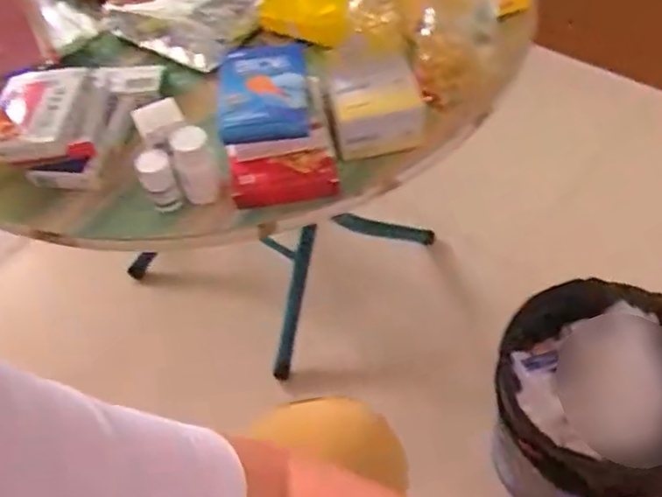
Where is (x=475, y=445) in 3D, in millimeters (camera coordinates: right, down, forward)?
(208, 283, 927)

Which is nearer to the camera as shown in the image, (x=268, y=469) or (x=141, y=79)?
(x=268, y=469)

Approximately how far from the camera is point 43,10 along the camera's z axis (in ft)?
2.306

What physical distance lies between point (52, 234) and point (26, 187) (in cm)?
5.8

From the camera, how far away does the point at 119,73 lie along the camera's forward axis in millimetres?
589

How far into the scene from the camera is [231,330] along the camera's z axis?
105.2cm

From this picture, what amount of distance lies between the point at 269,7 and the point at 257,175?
20.1 cm

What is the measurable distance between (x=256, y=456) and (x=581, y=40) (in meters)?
1.119

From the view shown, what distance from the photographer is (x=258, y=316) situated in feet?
3.407

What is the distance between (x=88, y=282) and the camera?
105.7 centimetres

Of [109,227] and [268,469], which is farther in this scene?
[109,227]

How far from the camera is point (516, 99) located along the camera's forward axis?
48.74 inches

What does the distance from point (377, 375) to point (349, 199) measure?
49.7 centimetres

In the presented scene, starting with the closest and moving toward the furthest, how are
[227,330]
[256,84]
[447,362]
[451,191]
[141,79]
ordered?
1. [256,84]
2. [141,79]
3. [447,362]
4. [227,330]
5. [451,191]

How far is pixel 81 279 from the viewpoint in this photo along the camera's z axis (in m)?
1.055

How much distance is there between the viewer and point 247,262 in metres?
1.026

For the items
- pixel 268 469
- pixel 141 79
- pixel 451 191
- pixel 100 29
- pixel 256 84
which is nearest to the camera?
pixel 268 469

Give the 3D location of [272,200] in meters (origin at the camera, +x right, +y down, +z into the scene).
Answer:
(-0.047, -0.038, 0.521)

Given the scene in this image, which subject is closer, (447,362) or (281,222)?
(281,222)

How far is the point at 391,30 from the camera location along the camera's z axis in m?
0.560

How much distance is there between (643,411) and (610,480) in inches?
3.03

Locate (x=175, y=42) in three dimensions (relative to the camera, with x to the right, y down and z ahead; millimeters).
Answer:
(-152, -201, 630)

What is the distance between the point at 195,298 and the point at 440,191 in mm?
559
